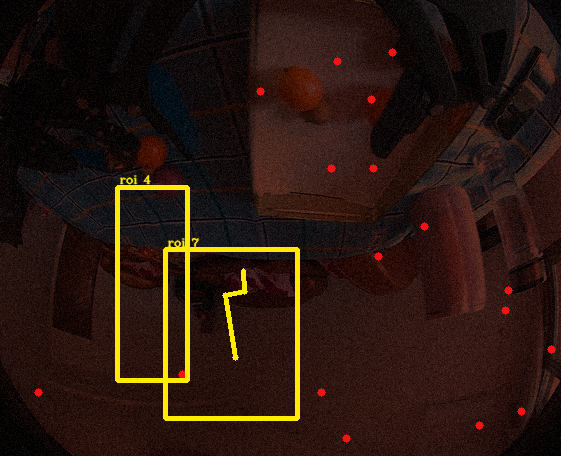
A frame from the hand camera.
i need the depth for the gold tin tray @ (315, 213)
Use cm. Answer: ~32.7 centimetres.
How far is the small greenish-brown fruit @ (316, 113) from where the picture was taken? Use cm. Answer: ~17.7 centimetres.
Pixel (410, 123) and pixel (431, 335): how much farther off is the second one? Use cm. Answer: ~150.8 centimetres.
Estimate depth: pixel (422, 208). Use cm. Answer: ~33.6 centimetres.
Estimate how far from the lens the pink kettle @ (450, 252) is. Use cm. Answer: ~22.9 centimetres.
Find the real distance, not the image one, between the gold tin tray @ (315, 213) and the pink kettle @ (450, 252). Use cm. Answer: ~21.3 centimetres.
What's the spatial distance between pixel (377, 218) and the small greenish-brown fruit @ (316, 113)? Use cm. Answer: ~20.5 centimetres.
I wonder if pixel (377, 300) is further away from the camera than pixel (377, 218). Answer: Yep.
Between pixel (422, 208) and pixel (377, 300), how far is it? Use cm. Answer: ~222.5 centimetres.
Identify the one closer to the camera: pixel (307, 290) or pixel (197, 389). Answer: Pixel (307, 290).
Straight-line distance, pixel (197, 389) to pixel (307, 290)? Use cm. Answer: ~325.3 centimetres.
